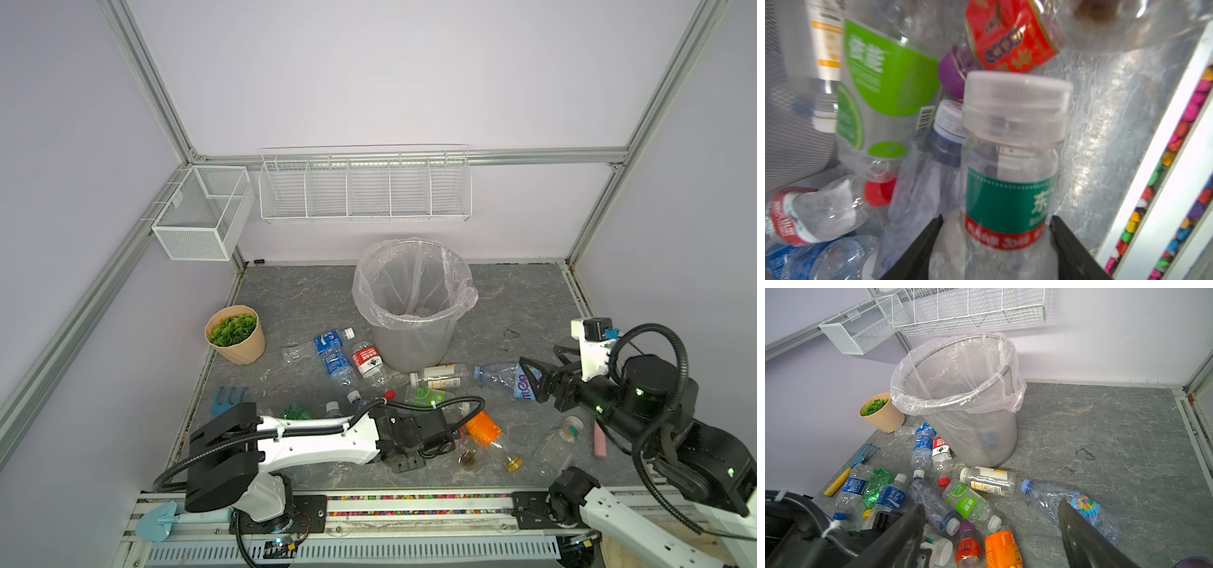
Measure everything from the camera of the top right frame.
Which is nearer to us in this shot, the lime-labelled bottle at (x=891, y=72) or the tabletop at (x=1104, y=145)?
The lime-labelled bottle is the nearer one.
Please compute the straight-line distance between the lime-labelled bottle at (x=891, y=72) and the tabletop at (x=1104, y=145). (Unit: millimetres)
My estimate is 149 mm.
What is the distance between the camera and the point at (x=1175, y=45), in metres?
Close to 0.093 m.
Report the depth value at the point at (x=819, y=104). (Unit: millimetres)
129 mm, roughly.
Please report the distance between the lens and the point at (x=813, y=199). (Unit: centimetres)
16.2 cm or so.
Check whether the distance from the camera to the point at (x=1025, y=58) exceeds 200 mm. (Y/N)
N
